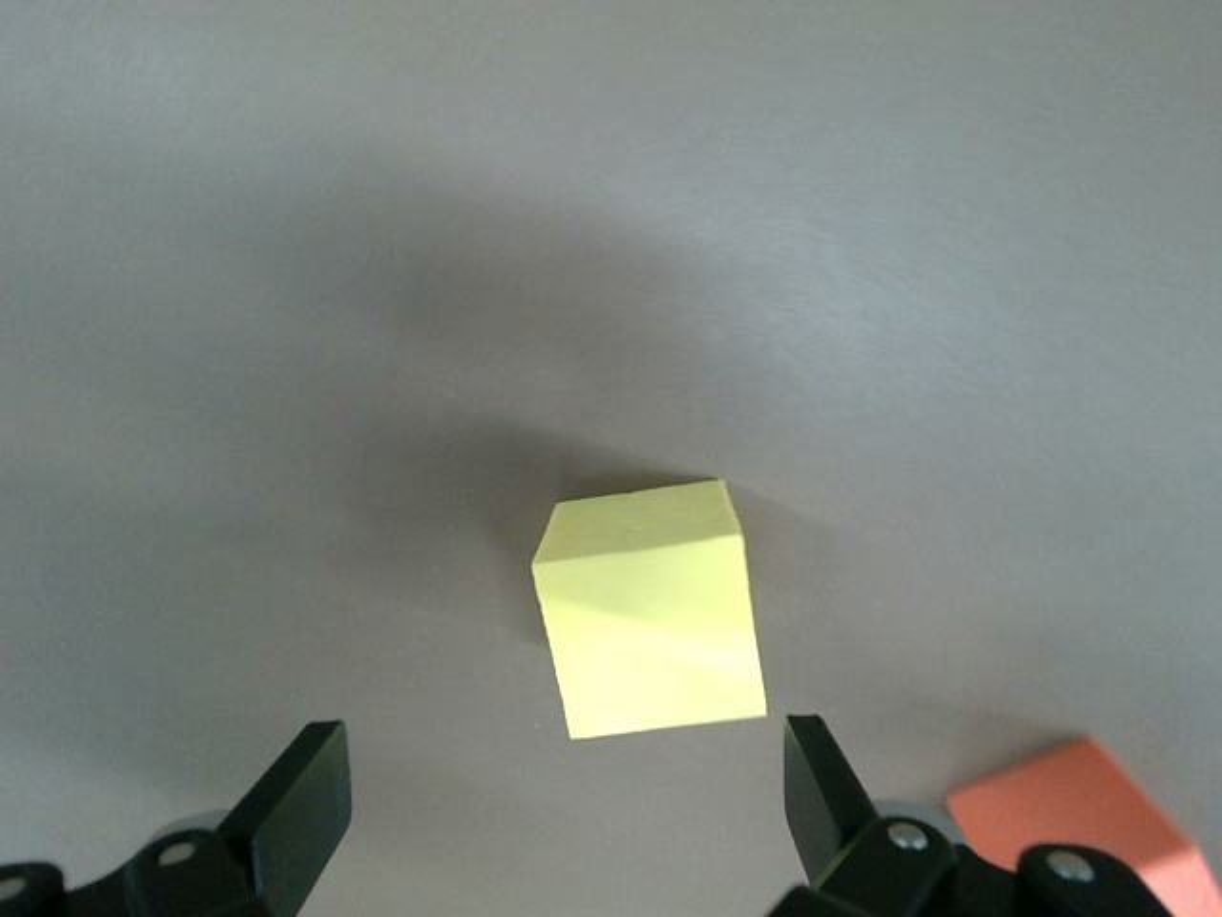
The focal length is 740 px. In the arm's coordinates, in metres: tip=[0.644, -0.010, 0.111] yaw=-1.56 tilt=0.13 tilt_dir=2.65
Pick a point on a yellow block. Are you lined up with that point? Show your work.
Yellow block: at (652, 610)
Spot straight below the gripper: (589, 619)
Error right in the image ≈ 0.018 m
Error up in the image ≈ 0.004 m
Image right, in the arm's axes = (cos(yaw), sin(yaw)) = (cos(-1.56), sin(-1.56)) = (0.011, -1.000)
Image up, in the arm's axes = (-sin(yaw), cos(yaw)) = (1.000, 0.011)
Move = error right × image right + error up × image up = 0.018 × (0.011, -1.000) + 0.004 × (1.000, 0.011) = (0.004, -0.018) m
Goal = tip + move = (0.644, -0.010) + (0.004, -0.018) = (0.648, -0.028) m
Distance to move = √(0.004² + (-0.018)²) = 0.018 m
Lined up (within 0.02 m)? 0.018 < 0.02, so yes
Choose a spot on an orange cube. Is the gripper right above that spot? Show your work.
Orange cube: at (1062, 812)
Spot straight below the gripper: (589, 619)
Error right in the image ≈ 0.165 m
Error up in the image ≈ -0.088 m
Image right, in the arm's axes = (cos(yaw), sin(yaw)) = (cos(-1.56), sin(-1.56)) = (0.011, -1.000)
Image up, in the arm's axes = (-sin(yaw), cos(yaw)) = (1.000, 0.011)
Move = error right × image right + error up × image up = 0.165 × (0.011, -1.000) + (-0.088) × (1.000, 0.011) = (-0.086, -0.166) m
Goal = tip + move = (0.644, -0.010) + (-0.086, -0.166) = (0.558, -0.176) m
Distance to move = √((-0.086)² + (-0.166)²) = 0.187 m
Lined up (within 0.02 m)? 0.187 ≥ 0.02, so no
